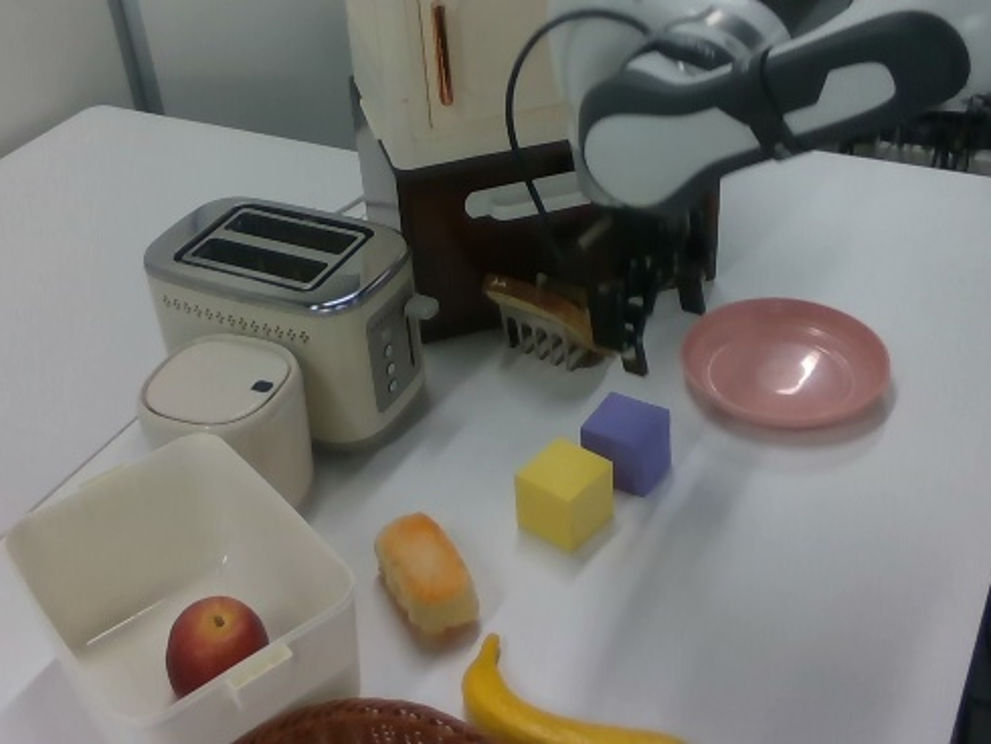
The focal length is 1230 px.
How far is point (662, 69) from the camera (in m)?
0.79
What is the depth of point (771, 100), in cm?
72.2
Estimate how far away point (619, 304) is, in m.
0.98
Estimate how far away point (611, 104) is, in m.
0.79
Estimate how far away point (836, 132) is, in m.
0.71
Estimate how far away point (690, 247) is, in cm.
107.9
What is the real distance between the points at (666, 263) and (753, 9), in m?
0.25
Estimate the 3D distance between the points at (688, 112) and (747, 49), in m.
0.09
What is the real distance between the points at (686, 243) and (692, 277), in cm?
3.1
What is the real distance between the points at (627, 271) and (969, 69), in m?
0.37
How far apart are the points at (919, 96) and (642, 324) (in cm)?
37.5
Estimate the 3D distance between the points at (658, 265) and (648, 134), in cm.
24.8
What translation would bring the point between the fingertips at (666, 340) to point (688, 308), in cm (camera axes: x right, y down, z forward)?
2.4, -2.7, 2.5
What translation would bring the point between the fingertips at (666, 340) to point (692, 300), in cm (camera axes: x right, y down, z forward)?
2.6, -3.5, 1.5
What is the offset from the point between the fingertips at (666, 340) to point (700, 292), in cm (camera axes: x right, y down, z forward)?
3.1, -4.2, 0.4
